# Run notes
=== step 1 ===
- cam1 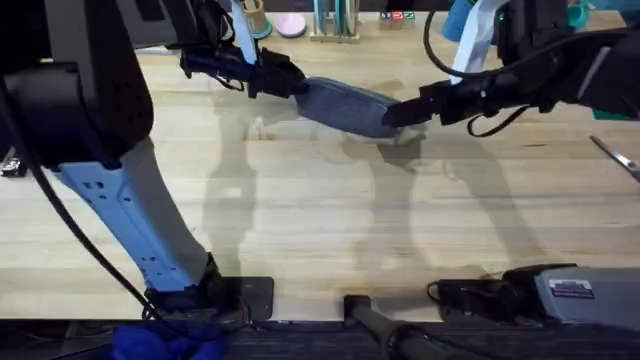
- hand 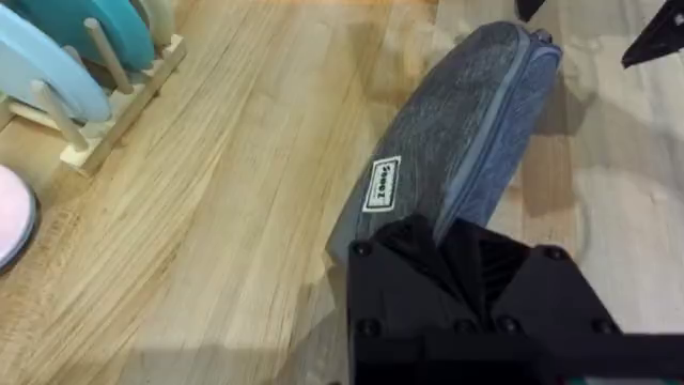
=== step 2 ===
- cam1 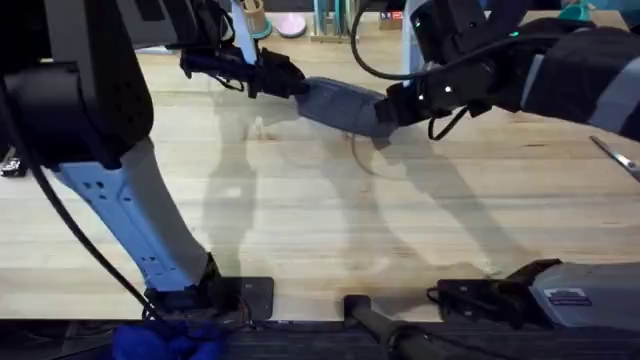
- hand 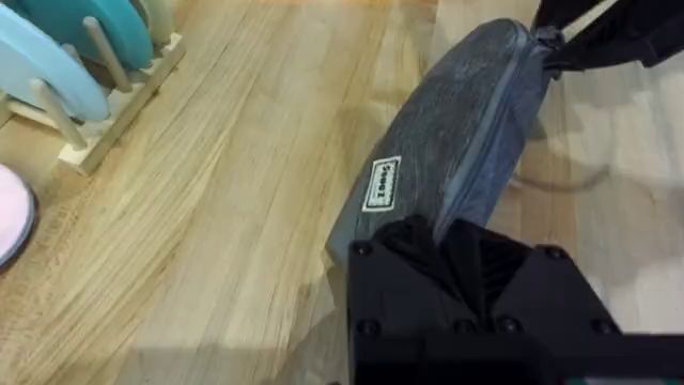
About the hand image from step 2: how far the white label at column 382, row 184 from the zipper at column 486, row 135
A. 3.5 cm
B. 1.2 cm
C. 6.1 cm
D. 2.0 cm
C. 6.1 cm
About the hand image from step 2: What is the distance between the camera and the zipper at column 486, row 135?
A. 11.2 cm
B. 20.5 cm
B. 20.5 cm
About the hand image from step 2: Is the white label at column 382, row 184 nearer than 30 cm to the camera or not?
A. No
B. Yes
B. Yes
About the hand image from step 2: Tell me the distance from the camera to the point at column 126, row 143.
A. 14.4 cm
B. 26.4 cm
B. 26.4 cm
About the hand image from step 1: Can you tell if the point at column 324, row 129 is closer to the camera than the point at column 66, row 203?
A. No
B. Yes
A. No
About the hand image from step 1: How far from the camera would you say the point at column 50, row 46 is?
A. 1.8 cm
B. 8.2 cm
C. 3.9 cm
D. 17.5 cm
D. 17.5 cm
